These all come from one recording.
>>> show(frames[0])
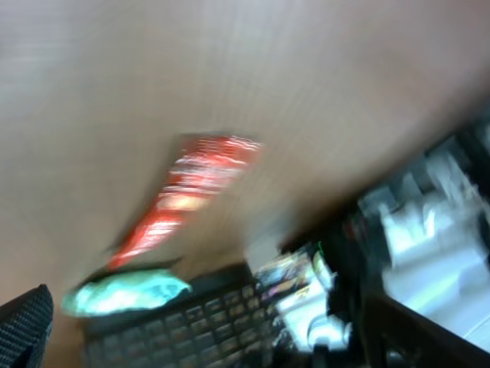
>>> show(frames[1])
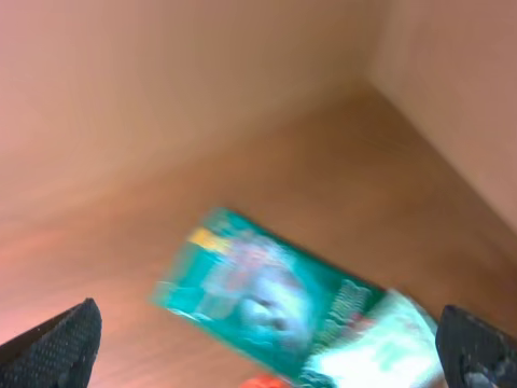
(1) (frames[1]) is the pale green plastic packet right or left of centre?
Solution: right
